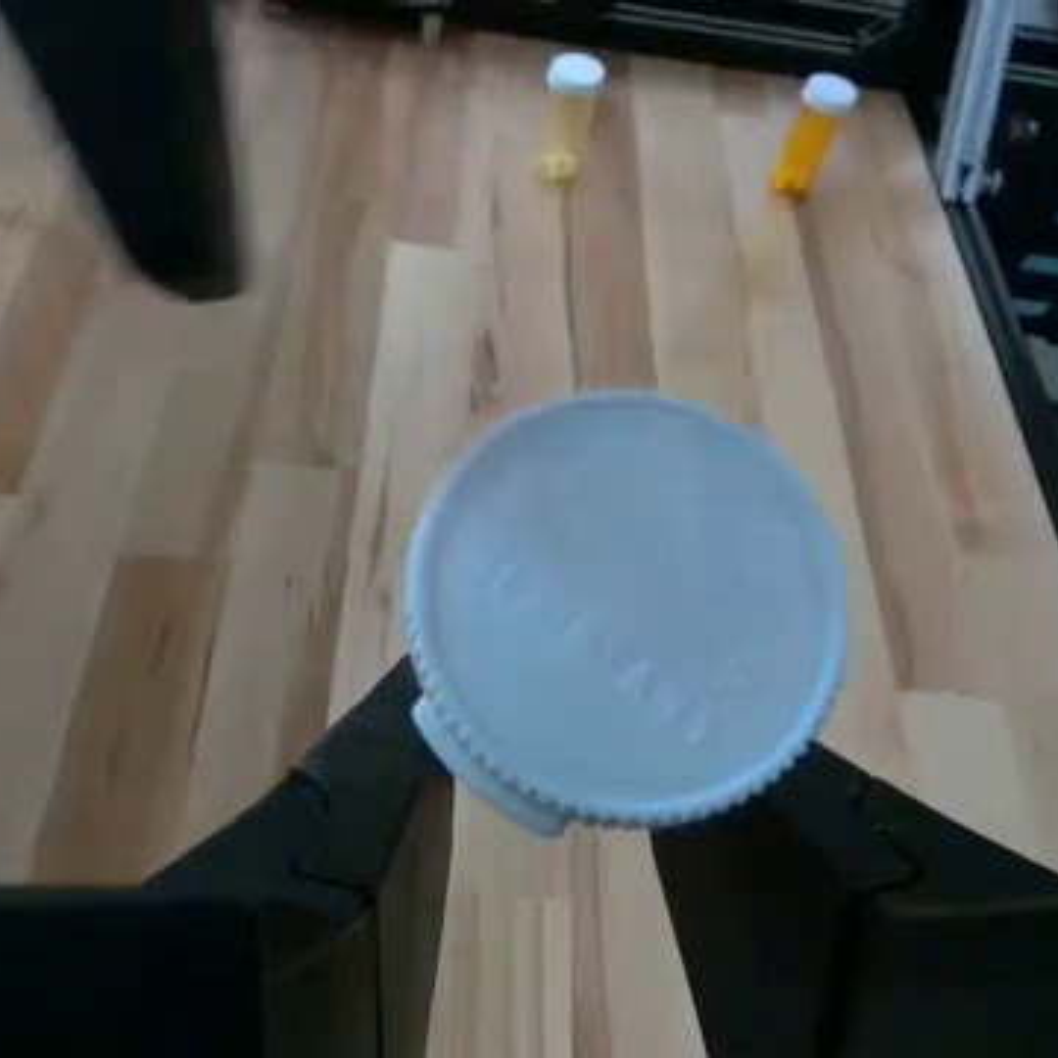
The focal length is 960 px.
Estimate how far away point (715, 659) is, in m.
0.067
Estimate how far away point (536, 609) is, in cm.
6.8
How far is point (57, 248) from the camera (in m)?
0.446
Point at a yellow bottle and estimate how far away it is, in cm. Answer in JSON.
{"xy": [827, 107], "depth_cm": 49.4}
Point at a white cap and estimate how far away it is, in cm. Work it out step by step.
Pixel: (624, 562)
Edges: (610, 394), (642, 824)
Span in the image = √((642 − 610)² + (824 − 394)²) = 431 px
Real span ≈ 3.2 cm
Depth = focal length × real span ÷ span in the image = 960 × 3.2 ÷ 431 = 7.1 cm
